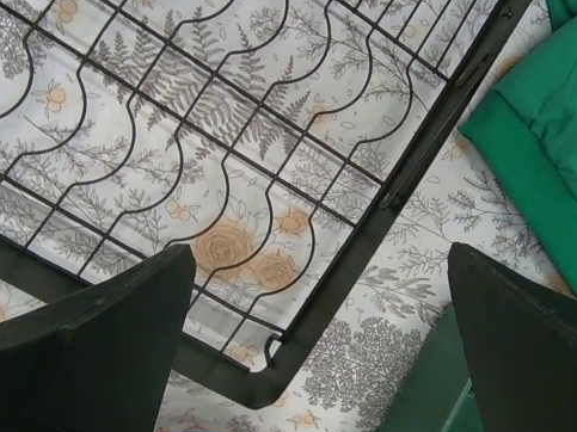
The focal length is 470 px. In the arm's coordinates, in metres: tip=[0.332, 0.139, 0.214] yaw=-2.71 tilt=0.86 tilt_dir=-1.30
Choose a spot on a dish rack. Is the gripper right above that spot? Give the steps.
Dish rack: pixel (237, 80)
Where the gripper would land: (273, 213)
Error right in the picture ≈ -0.026 m
Error up in the picture ≈ 0.094 m
Picture right, in the arm's axes = (cos(yaw), sin(yaw)) = (cos(-2.71), sin(-2.71)) = (-0.908, -0.418)
Picture up, in the arm's axes = (-sin(yaw), cos(yaw)) = (0.418, -0.908)
Move = error right × picture right + error up × picture up = -0.026 × (-0.908, -0.418) + 0.094 × (0.418, -0.908) = (0.063, -0.074) m
Goal = tip + move = (0.332, 0.139) + (0.063, -0.074) = (0.395, 0.065) m
Distance to move = √(0.063² + (-0.074)²) = 0.097 m
Lined up (within 0.02 m)? 0.097 ≥ 0.02, so no
